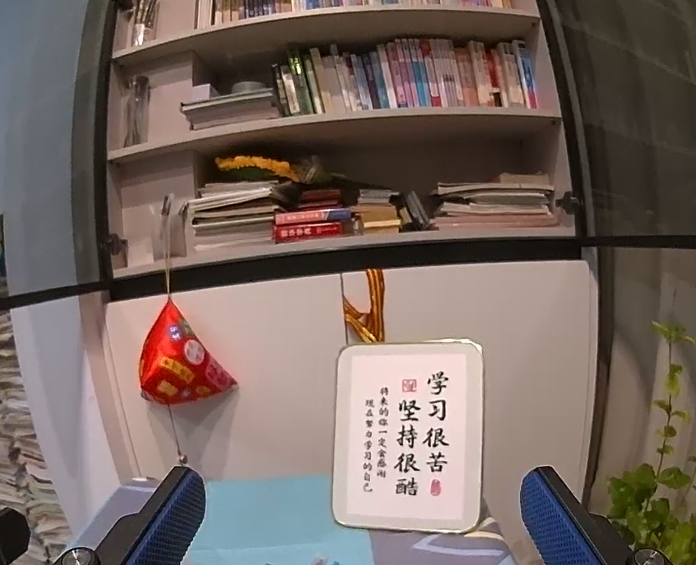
The camera sees the spot at (289, 406) at a depth of 82 cm.
Going straight from the spot at (180, 272) to the spot at (93, 147) covers 37 cm.
The image puts the spot at (429, 379) at a depth of 52 cm.
The spot at (606, 380) sits 84 cm from the camera.
